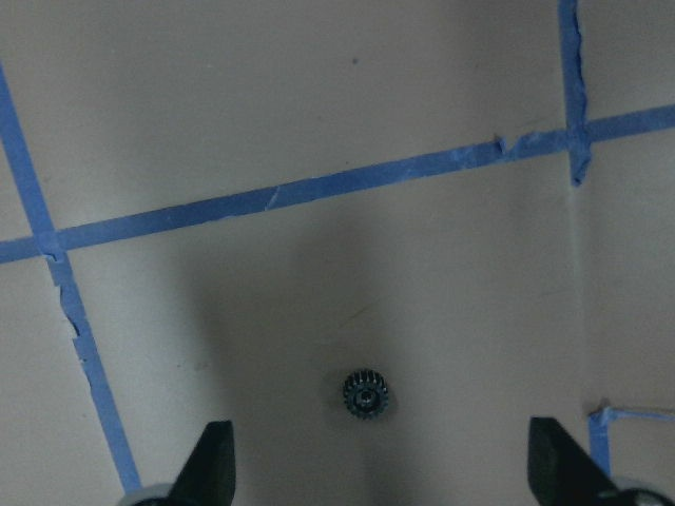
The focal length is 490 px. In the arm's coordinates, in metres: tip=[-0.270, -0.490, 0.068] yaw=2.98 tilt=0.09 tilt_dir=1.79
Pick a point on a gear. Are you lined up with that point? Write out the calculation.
Gear: pixel (366, 393)
Going straight down, the gripper lands at: (361, 341)
Gap right in the picture ≈ 0.002 m
Gap up in the picture ≈ -0.026 m
Picture right, in the arm's axes = (cos(yaw), sin(yaw)) = (cos(2.98), sin(2.98)) = (-0.987, 0.161)
Picture up, in the arm's axes = (-sin(yaw), cos(yaw)) = (-0.161, -0.987)
Move = gap right * picture right + gap up * picture up = 0.002 * (-0.987, 0.161) + (-0.026) * (-0.161, -0.987) = (0.002, 0.026) m
Goal = tip + move = (-0.270, -0.490) + (0.002, 0.026) = (-0.268, -0.464) m
Distance to move = sqrt(0.002^2 + 0.026^2) = 0.026 m
Lined up (within 0.02 m)? 0.026 >= 0.02, so no
